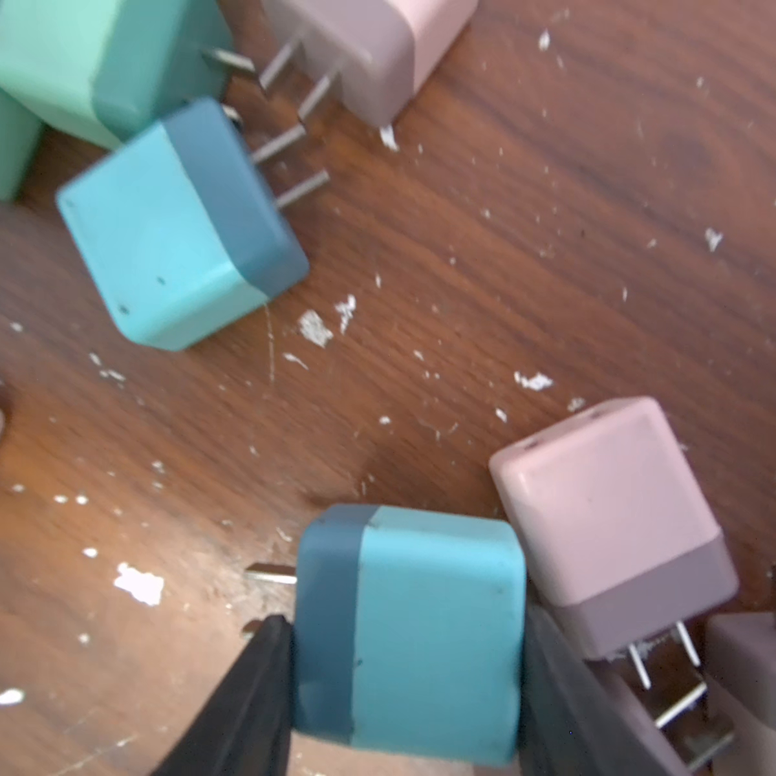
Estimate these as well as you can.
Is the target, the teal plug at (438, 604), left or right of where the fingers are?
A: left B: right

B

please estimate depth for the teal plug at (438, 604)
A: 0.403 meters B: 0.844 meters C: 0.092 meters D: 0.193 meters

C

